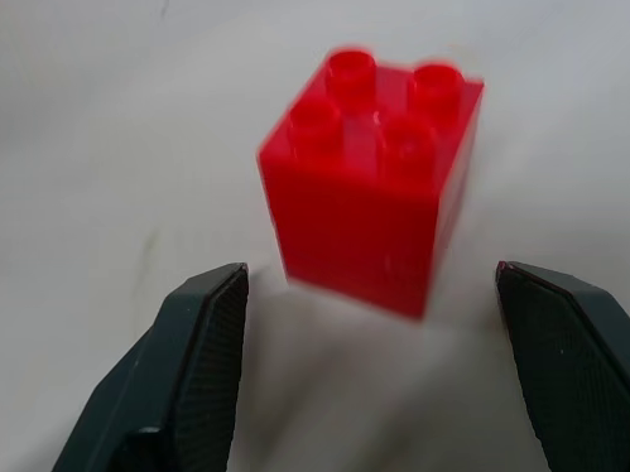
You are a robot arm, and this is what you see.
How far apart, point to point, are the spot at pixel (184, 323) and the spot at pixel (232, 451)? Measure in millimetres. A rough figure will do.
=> about 34 mm
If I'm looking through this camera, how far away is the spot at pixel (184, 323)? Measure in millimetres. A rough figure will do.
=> about 71 mm
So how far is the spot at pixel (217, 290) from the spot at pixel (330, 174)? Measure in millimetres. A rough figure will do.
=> about 27 mm
